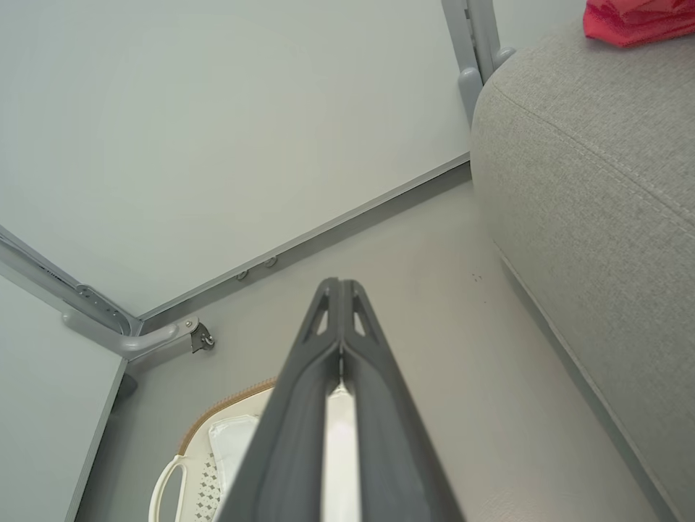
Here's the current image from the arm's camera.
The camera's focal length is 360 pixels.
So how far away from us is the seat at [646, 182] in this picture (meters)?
0.225 m.
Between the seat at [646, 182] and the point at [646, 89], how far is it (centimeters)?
7.7 cm.
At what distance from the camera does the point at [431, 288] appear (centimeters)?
67.5 cm.
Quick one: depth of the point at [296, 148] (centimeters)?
71.7 cm.
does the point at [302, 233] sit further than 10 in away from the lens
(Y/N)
Y.
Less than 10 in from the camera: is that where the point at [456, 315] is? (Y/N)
N.
